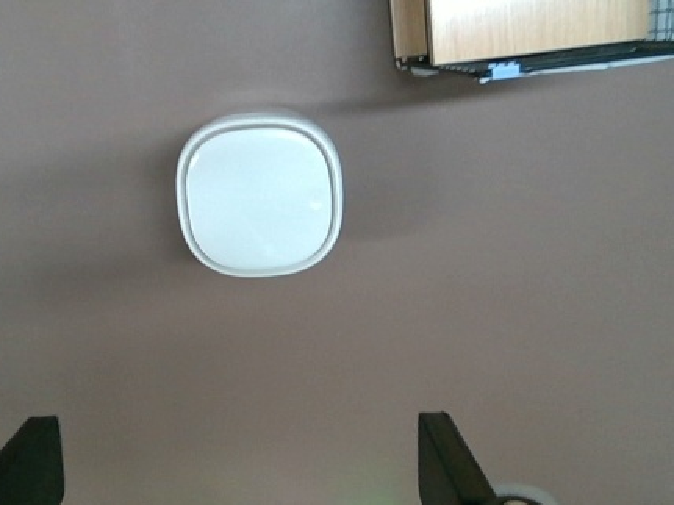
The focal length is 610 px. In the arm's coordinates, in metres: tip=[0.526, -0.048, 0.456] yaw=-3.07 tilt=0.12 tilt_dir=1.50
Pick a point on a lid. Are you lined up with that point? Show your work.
Lid: pixel (258, 193)
Going straight down, the gripper lands at: (279, 166)
Offset right in the picture ≈ -0.017 m
Offset up in the picture ≈ -0.021 m
Picture right, in the arm's axes = (cos(yaw), sin(yaw)) = (cos(-3.07), sin(-3.07)) = (-0.997, -0.072)
Picture up, in the arm's axes = (-sin(yaw), cos(yaw)) = (0.072, -0.997)
Move = offset right × picture right + offset up × picture up = -0.017 × (-0.997, -0.072) + (-0.021) × (0.072, -0.997) = (0.015, 0.022) m
Goal = tip + move = (0.526, -0.048) + (0.015, 0.022) = (0.541, -0.026) m
Distance to move = √(0.015² + 0.022²) = 0.027 m
Lined up (within 0.02 m)? 0.027 ≥ 0.02, so no
